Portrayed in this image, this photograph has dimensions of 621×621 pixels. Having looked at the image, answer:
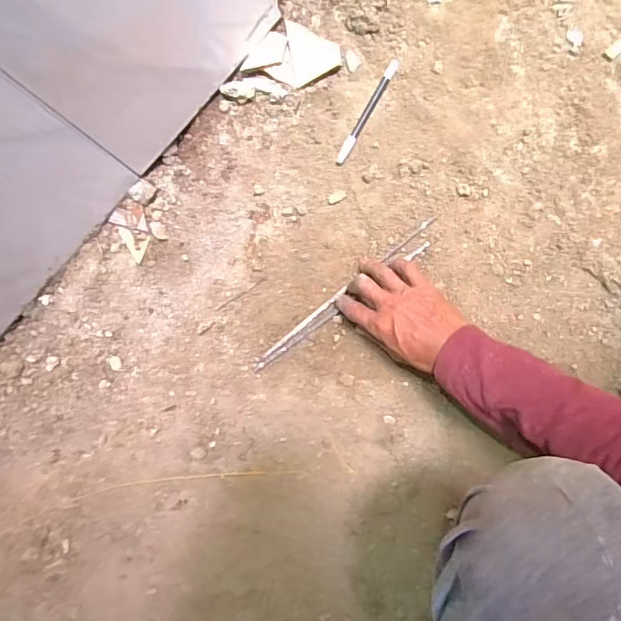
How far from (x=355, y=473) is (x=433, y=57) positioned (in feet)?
1.727

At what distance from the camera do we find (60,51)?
1.485ft

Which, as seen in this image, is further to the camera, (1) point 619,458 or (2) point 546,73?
(2) point 546,73

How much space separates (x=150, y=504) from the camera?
24.29 inches

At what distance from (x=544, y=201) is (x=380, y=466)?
0.375m

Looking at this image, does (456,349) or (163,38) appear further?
(163,38)

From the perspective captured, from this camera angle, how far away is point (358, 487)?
0.558 meters

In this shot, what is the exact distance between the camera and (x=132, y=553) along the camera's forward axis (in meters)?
0.605

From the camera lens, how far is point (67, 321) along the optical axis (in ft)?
2.227

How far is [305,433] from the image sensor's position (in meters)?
0.580

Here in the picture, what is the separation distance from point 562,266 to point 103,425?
619 mm

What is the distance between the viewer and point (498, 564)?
0.235m

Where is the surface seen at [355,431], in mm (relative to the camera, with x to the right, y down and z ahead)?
(56, 145, 566)

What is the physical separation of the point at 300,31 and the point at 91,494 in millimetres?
675

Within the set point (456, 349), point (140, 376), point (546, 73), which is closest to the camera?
point (456, 349)

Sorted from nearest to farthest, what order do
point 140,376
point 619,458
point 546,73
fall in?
point 619,458, point 546,73, point 140,376

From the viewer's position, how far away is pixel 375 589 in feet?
1.804

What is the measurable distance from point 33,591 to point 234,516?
0.894 ft

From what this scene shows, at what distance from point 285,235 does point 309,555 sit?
1.292 feet

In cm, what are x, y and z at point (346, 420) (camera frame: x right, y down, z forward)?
(4.6, 13.3, 57.0)

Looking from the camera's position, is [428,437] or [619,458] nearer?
[619,458]

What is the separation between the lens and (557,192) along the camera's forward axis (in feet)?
1.775

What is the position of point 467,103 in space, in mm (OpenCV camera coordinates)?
(198, -259, 567)
